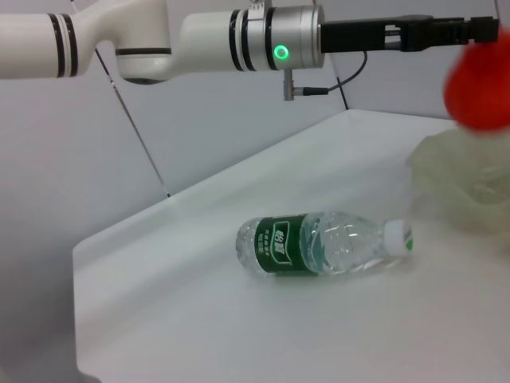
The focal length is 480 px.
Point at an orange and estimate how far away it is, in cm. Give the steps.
Position in the image: (480, 88)
Edge pixels: (476, 43), (476, 132)
Apparent span = 132 - 43 = 89 px
True span: about 7.1 cm
Distance from the camera = focal length * true span / apparent span = 480 * 7.1 / 89 = 38.3 cm
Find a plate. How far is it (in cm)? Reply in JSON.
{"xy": [458, 187], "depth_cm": 52.0}
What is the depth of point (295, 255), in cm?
48.0
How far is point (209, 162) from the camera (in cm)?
94.9
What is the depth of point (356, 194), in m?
0.637
